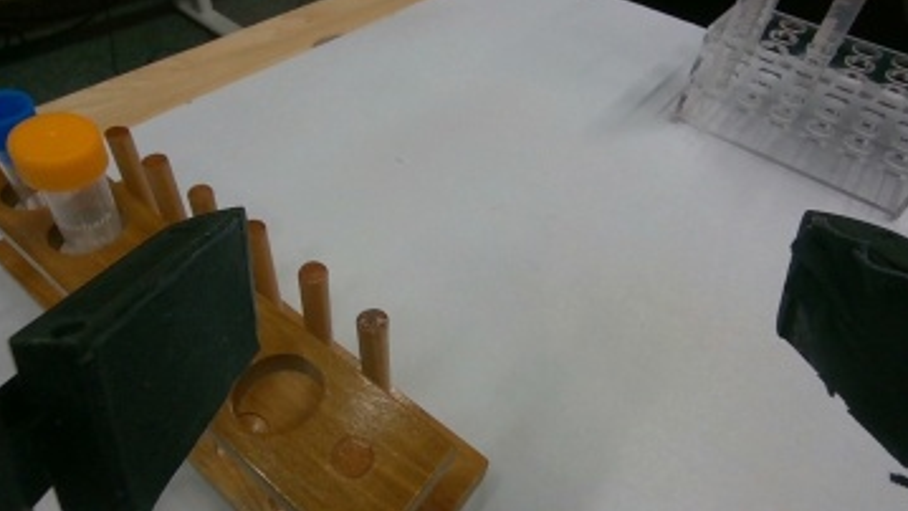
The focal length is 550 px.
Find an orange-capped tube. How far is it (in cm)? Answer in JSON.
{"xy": [56, 150], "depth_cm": 14.2}
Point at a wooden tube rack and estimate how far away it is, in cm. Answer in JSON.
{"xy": [317, 443], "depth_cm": 13.3}
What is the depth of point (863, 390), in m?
0.07
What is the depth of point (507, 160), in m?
0.36
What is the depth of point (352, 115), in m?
0.38
